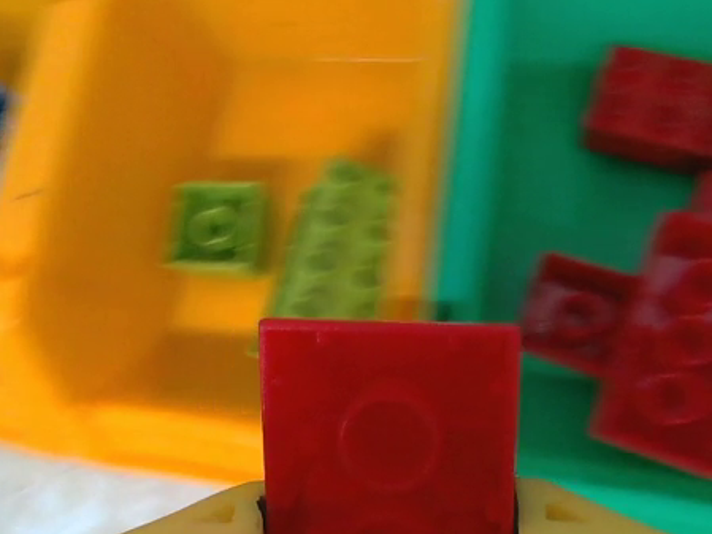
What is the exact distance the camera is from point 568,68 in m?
0.228

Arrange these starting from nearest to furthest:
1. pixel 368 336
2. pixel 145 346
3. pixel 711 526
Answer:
pixel 368 336 → pixel 711 526 → pixel 145 346

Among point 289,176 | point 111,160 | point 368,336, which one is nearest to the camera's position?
point 368,336

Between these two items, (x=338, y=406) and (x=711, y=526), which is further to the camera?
(x=711, y=526)

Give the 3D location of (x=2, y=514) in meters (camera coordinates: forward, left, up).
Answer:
(0.250, 0.140, -0.098)

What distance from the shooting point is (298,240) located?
0.683 feet

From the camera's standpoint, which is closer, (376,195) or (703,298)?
(703,298)

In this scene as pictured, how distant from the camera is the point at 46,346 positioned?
0.181 meters

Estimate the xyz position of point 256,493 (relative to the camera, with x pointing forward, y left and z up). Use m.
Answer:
(0.085, 0.014, -0.031)

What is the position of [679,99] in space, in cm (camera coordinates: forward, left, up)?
(19.7, -10.5, 5.4)

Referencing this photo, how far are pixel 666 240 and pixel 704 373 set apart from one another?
37mm

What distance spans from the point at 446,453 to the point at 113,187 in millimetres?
163

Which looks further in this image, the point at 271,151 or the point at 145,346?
the point at 271,151

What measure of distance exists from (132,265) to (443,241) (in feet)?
0.384

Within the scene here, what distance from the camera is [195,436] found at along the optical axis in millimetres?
189

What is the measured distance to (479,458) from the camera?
0.240ft

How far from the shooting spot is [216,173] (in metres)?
0.255

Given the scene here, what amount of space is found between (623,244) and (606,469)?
0.261 feet

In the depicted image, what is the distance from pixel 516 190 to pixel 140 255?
0.133 meters

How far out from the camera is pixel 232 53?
25.9 centimetres

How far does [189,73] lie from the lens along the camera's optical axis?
237 millimetres

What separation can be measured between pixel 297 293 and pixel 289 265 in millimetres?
17

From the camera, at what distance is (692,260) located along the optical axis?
6.40 inches
